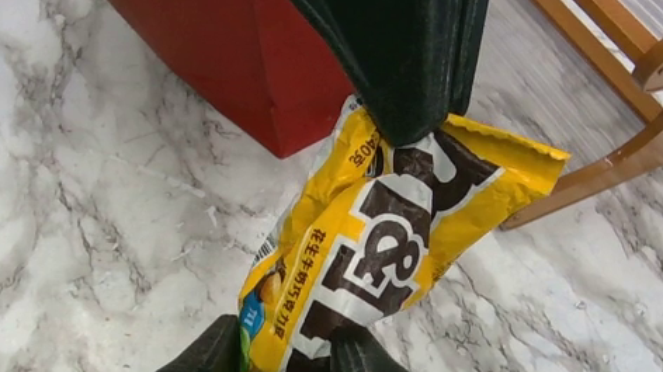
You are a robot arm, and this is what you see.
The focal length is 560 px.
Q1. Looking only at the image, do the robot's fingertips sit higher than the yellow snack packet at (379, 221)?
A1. no

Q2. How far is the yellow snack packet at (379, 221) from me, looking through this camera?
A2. 11.5 centimetres

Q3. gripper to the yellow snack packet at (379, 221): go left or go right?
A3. right

